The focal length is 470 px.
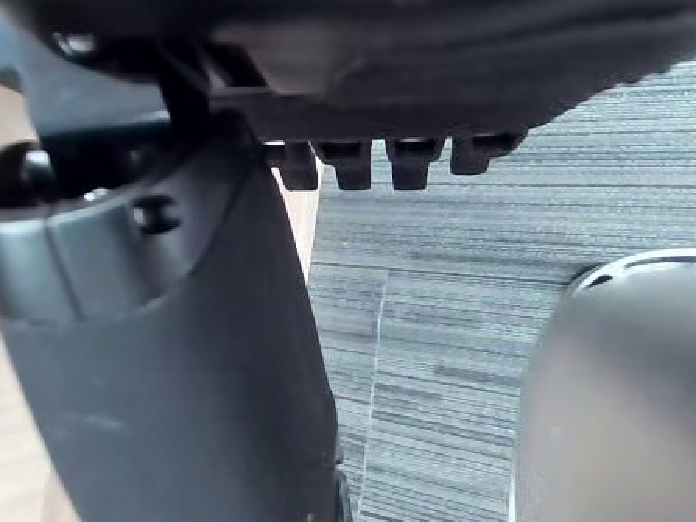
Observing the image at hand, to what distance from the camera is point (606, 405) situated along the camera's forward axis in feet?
0.45

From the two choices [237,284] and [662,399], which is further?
[662,399]

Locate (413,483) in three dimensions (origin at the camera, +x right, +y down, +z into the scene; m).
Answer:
(0.082, 0.277, 0.585)

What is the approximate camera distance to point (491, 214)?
1.913 feet

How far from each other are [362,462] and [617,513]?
1.762 feet

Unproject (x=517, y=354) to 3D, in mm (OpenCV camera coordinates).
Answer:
(203, 112, 557)

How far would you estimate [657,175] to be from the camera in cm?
52.2

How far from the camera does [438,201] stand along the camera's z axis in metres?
0.61

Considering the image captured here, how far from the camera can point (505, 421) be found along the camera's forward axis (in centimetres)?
55.5

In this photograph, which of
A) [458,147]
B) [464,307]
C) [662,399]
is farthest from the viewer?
[464,307]

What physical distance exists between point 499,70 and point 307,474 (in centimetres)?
6.5

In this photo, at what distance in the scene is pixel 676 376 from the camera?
5.00 inches

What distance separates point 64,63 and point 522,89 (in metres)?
0.06

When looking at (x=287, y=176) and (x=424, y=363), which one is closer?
(x=287, y=176)

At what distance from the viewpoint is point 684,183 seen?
1.679 feet

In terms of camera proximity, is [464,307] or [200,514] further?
[464,307]

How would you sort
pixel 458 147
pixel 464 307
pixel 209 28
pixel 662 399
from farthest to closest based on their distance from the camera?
pixel 464 307
pixel 662 399
pixel 458 147
pixel 209 28

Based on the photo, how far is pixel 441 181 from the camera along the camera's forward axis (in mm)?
609

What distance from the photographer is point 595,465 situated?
0.417 feet

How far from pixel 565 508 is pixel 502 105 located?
118 mm

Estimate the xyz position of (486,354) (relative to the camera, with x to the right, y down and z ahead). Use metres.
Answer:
(0.169, 0.114, 0.569)

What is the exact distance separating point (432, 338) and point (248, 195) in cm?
55.6

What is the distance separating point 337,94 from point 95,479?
0.194ft
